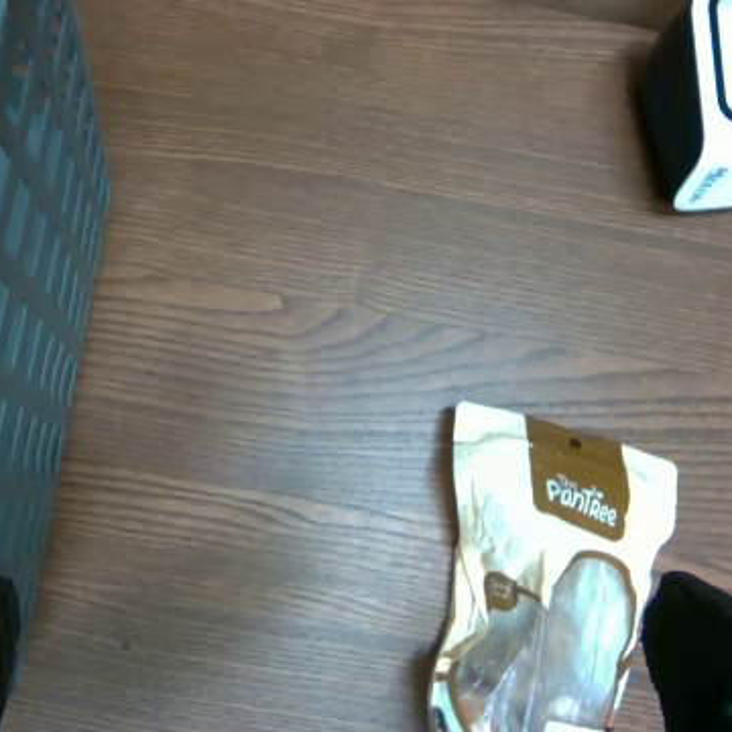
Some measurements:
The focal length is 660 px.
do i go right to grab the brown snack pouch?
Yes.

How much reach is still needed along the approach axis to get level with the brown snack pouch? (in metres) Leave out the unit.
0.231

